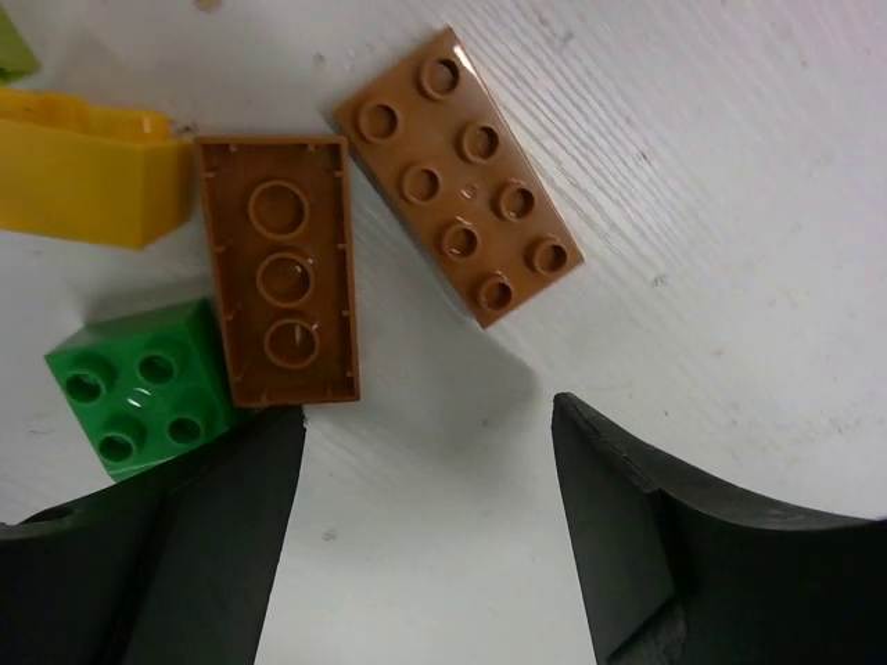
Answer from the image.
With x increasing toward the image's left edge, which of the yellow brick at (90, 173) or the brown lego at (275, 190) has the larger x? the yellow brick
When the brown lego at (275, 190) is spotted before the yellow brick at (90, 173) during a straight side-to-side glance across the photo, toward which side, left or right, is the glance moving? left
